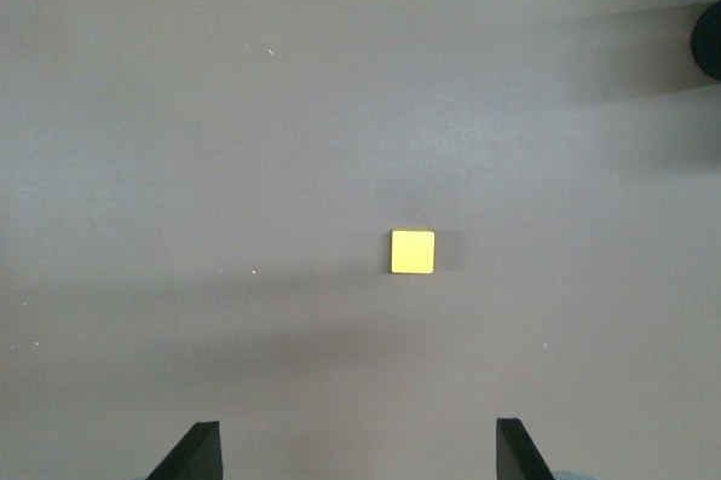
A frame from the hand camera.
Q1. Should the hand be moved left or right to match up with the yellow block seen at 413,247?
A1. right

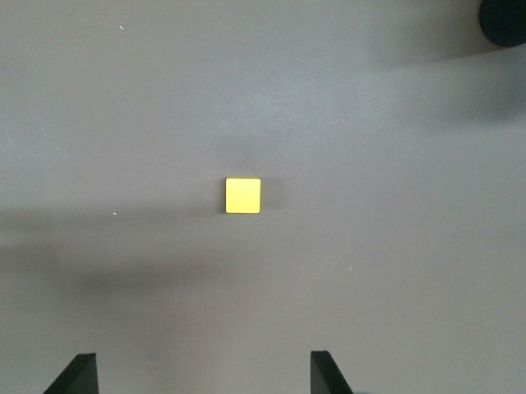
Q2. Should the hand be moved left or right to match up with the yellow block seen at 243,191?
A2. right

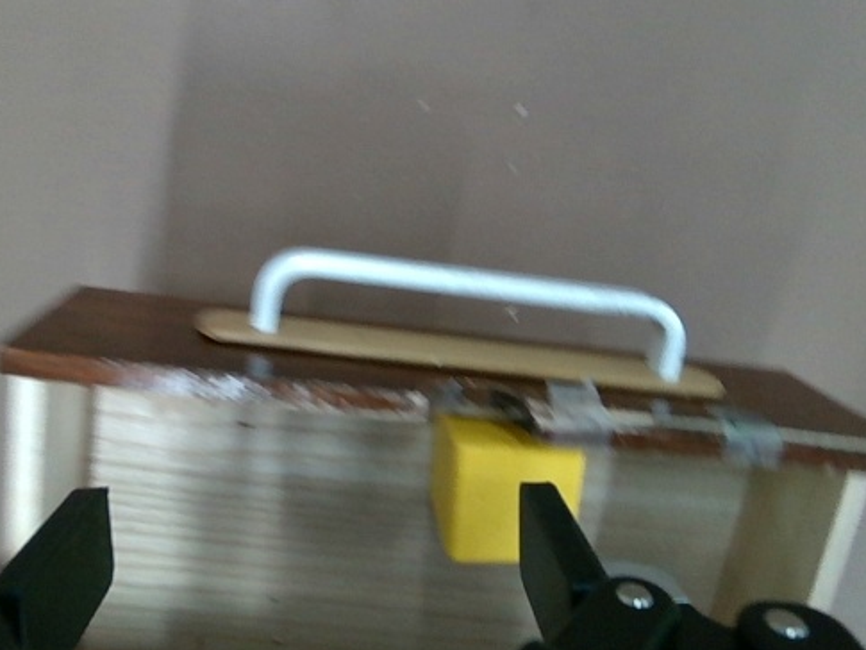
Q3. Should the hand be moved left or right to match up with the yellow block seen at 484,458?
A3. right

